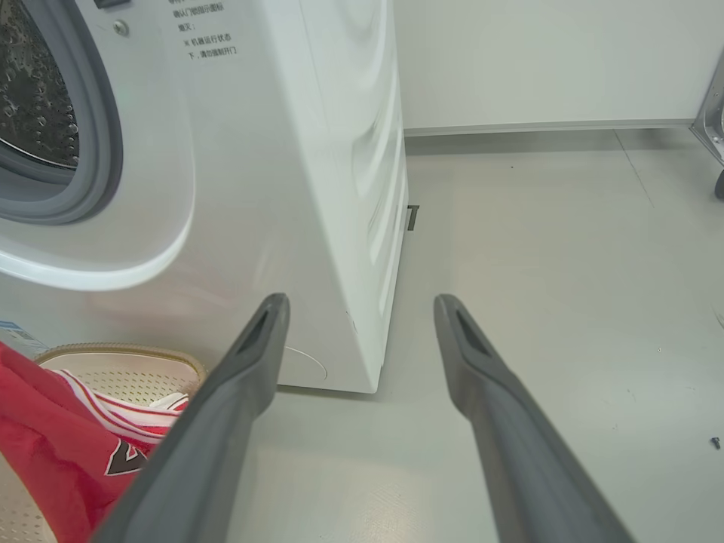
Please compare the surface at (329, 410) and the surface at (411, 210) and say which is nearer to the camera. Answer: The surface at (329, 410).
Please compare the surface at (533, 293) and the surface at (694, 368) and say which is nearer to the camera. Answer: The surface at (694, 368).
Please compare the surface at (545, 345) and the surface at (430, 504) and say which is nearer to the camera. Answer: The surface at (430, 504).
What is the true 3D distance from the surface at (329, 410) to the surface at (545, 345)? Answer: 34.0 cm.
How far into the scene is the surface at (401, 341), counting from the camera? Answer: 59.9 cm.
